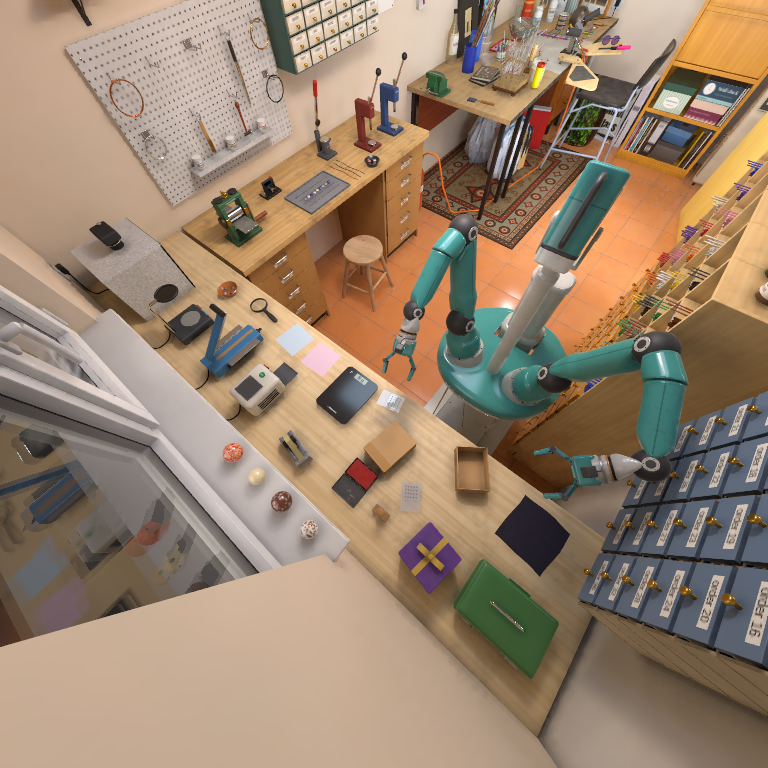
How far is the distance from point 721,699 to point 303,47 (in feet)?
8.96

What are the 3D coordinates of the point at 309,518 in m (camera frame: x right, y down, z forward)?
(-0.192, 0.347, 0.800)

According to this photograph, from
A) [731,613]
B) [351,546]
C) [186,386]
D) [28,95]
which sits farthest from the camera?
[28,95]

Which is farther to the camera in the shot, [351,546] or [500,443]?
[500,443]

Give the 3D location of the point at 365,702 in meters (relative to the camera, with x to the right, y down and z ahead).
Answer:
(-0.020, 0.342, 0.333)

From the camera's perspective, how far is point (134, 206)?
5.212 feet

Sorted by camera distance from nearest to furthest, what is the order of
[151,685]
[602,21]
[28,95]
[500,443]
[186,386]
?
[151,685] → [186,386] → [28,95] → [500,443] → [602,21]

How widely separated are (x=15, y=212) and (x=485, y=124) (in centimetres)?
366.0

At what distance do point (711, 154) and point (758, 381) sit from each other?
149.29 inches

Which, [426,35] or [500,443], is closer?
[500,443]

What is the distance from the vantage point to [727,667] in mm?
446

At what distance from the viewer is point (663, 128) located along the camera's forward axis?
2.97 m

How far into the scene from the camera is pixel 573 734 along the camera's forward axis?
0.76 meters

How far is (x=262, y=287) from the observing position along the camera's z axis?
182.6 cm

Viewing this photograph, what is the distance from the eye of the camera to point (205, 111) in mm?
1575

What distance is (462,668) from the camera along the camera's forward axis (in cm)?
86.8

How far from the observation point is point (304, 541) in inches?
30.60

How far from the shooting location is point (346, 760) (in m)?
0.24

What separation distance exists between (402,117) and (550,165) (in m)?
1.75

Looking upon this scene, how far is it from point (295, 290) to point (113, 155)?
994 millimetres

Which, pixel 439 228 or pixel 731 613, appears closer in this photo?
pixel 731 613

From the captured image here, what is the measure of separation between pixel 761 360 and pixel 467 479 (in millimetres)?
814

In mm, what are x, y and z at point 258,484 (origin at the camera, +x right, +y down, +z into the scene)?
(-334, 268, 825)
